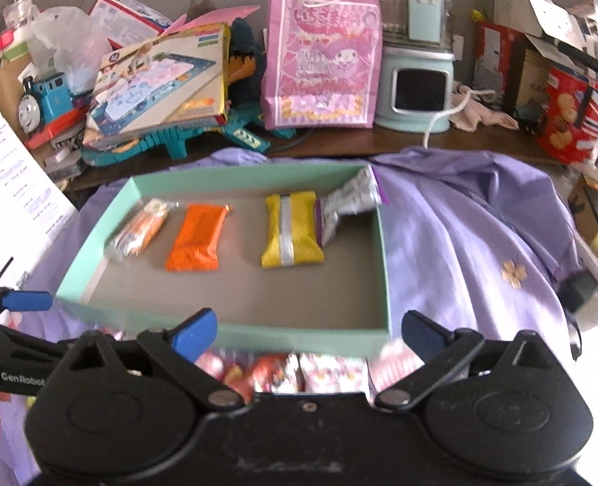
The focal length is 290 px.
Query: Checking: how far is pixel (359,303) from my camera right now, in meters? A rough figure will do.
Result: 0.29 meters
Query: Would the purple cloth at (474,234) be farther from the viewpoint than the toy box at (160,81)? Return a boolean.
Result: false
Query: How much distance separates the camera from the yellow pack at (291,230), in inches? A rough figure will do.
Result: 13 inches
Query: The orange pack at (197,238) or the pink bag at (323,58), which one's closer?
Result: the orange pack
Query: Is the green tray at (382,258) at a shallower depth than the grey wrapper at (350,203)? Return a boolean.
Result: true
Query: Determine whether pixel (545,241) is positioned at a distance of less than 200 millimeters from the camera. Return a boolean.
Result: false
